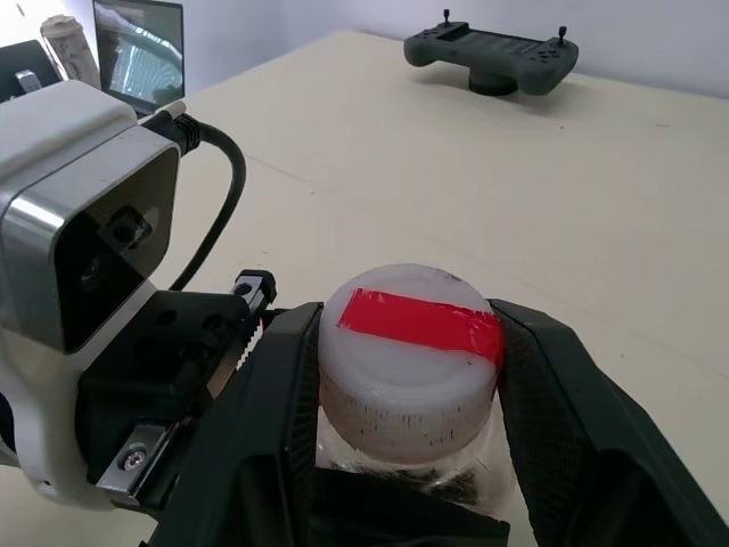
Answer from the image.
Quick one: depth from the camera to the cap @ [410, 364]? 83 millimetres
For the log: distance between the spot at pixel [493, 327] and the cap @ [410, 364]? 18 millimetres
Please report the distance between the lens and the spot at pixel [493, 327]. 87 millimetres
